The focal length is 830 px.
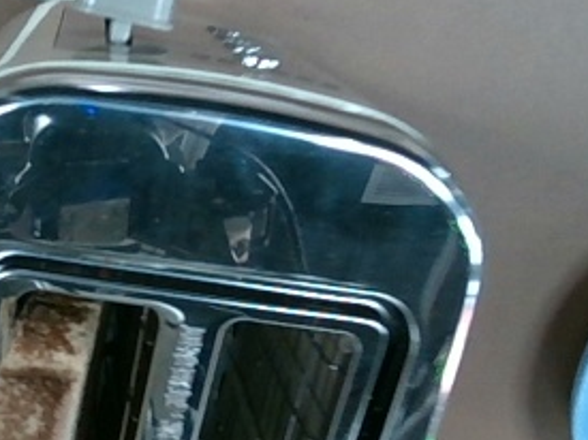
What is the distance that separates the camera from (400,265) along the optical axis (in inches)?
8.32

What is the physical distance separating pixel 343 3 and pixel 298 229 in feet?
0.641

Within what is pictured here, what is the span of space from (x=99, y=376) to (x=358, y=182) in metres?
0.082

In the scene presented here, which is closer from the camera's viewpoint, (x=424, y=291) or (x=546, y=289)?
(x=424, y=291)

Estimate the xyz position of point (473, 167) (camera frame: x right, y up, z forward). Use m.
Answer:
(0.082, 0.024, 0.413)

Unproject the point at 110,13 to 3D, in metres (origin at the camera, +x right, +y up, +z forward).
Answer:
(-0.050, 0.056, 0.223)

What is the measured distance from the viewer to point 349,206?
202 millimetres

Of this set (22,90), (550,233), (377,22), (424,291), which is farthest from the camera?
(550,233)

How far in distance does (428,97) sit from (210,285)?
222 mm

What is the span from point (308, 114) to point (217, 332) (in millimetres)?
58

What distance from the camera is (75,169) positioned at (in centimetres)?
18.3

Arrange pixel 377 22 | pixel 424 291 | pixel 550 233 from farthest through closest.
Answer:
pixel 550 233 > pixel 377 22 > pixel 424 291

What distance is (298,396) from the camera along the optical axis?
0.240 m

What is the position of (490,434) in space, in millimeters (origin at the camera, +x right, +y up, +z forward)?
(105, -118, 472)

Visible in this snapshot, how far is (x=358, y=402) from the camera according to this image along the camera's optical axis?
0.226m

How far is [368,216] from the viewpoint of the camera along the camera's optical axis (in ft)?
0.670

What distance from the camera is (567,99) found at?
412 mm

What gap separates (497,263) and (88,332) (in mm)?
278

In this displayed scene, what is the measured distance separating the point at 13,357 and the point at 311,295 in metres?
0.074

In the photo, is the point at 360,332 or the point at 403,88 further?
the point at 403,88

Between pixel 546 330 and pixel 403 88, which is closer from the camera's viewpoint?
pixel 403 88

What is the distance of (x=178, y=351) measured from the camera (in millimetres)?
206

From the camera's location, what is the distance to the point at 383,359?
222 mm
